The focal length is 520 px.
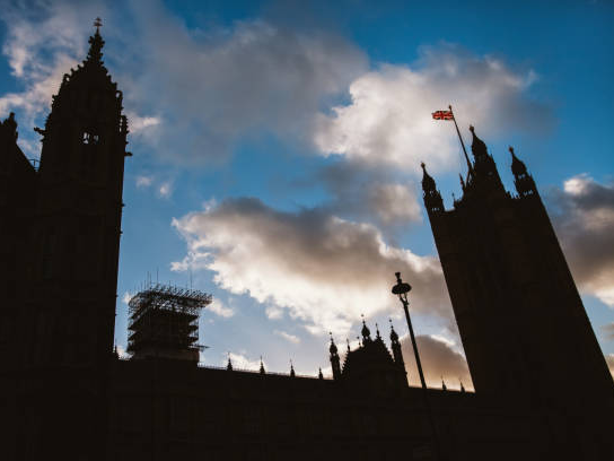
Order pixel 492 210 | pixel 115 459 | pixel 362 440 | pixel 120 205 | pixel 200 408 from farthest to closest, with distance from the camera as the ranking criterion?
pixel 492 210
pixel 362 440
pixel 200 408
pixel 115 459
pixel 120 205

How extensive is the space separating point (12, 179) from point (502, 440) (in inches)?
2397

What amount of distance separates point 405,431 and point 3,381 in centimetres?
4348

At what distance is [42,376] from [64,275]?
16.2 feet

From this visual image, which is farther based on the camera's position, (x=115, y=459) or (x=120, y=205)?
(x=115, y=459)

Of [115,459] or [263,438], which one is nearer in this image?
[115,459]

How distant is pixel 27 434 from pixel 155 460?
1833cm

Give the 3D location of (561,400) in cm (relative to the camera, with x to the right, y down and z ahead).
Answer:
(3148, 2102, 6463)

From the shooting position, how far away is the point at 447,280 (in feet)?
263

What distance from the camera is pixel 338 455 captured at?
49059 millimetres

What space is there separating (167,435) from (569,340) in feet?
174

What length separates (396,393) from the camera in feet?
195

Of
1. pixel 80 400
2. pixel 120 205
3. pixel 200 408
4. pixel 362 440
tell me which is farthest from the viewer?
pixel 362 440

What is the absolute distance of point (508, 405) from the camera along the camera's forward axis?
67.0 metres

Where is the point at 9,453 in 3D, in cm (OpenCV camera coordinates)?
(-1205, 903, 2076)

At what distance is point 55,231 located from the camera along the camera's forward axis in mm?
25720

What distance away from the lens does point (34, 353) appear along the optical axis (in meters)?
22.6

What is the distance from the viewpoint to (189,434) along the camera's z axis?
4084 centimetres

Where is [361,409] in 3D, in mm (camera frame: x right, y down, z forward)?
(5659, 18530, 53733)

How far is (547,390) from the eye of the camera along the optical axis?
65.9 m

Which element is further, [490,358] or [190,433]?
[490,358]

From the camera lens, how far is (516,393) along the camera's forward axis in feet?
224

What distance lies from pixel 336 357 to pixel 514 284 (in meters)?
26.8
